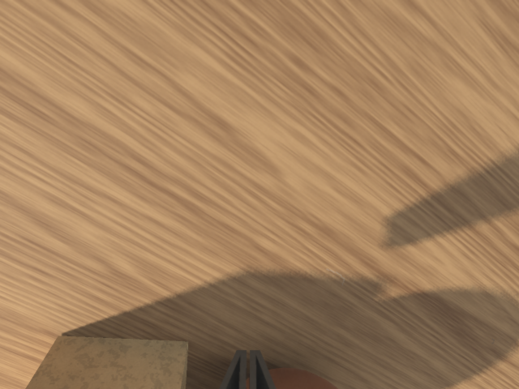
For a straight-on approach to pixel x=90, y=96, what lateral and vertical repositioning does the gripper need first? Roughly is fine. Answer in a sentence.
Answer: To aim the arm at pixel x=90, y=96, jog it 5 cm left and 7 cm up.
Pixel x=90, y=96 — how far ahead of the fingertips along the approach axis? Roughly is fine. Answer in a sentence.
Answer: For the fingertips to be even with pixel x=90, y=96, the arm must advance 3 cm.
What left/right and up/down correction puts pixel x=478, y=7 dead ahead of the jaws? Roughly is fine. Answer in a sentence.
Answer: Getting the TCP in line with pixel x=478, y=7 takes 7 cm right and 10 cm up.
Which way and how far, horizontally and vertically, to line the fingers up with pixel x=367, y=275? Roughly is fine. Answer in a sentence.
Answer: The end effector points straight at pixel x=367, y=275 after shifting 5 cm right and 1 cm up.
Along the gripper's pointing direction, how far is the fingertip plane from pixel x=367, y=275? Roughly is fine. Answer in a sentence.
Answer: The remaining forward travel before the fingers are even with pixel x=367, y=275 is 4 cm.
